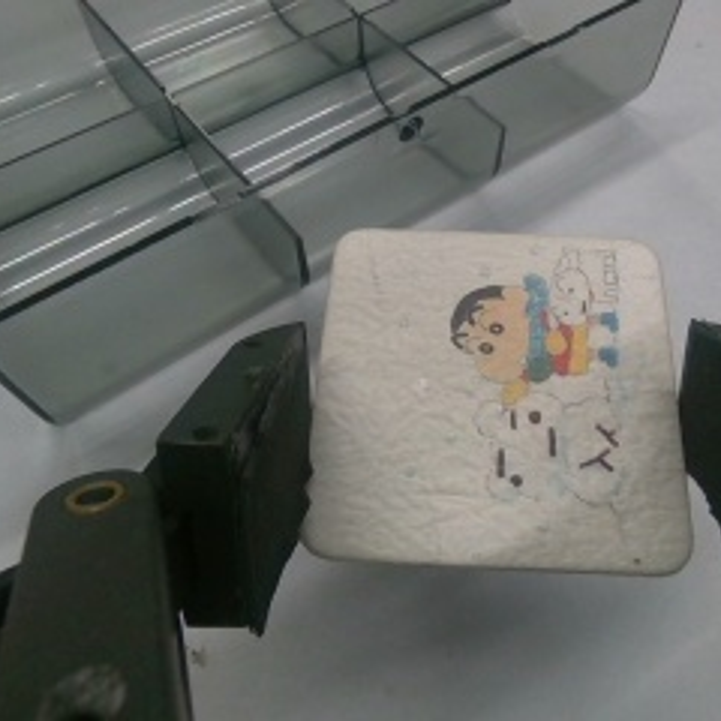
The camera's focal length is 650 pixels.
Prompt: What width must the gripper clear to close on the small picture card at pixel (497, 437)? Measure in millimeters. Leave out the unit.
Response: 51

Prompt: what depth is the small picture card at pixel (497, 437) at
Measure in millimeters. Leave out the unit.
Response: 90

